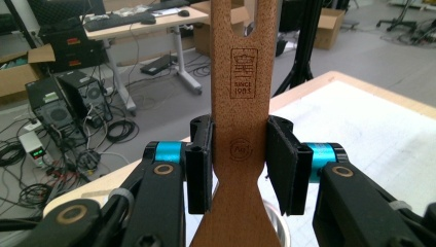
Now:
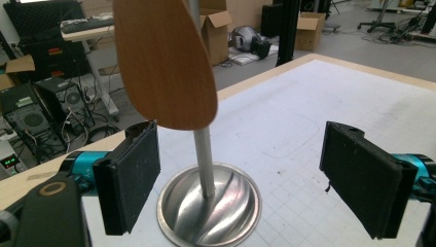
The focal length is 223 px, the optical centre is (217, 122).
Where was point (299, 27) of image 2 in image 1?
[318, 27]
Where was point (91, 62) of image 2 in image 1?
[109, 56]
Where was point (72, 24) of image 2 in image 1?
[94, 20]
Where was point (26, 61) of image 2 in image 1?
[46, 51]
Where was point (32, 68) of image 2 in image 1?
[52, 59]
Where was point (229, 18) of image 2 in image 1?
[246, 13]
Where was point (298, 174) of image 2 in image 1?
hidden
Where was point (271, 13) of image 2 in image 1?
[288, 8]
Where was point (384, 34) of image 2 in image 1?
[404, 34]
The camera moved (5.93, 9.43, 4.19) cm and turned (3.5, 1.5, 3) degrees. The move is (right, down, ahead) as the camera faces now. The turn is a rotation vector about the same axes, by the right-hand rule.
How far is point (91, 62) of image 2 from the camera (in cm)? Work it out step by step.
In image 1: (109, 56)
Lens distortion: small
Without the rotation = (109, 56) rotated by (-3.5, -1.5, -3) degrees = (100, 76)
Disparity in y = 76 - 62 = 14 px
Pixels from centre = 76 - 122 = -46 px
Depth = (focal length * move down - pixels from centre * move ahead) / disparity = (223 * 9.43 - (-46) * 4.19) / 14 = (2102.89 - (-192.74)) / 14 = 2295.63 / 14 = 164.0 cm
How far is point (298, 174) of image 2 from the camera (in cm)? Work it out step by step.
In image 1: hidden, so can't triangulate
Estimated depth ~ 34.8 cm
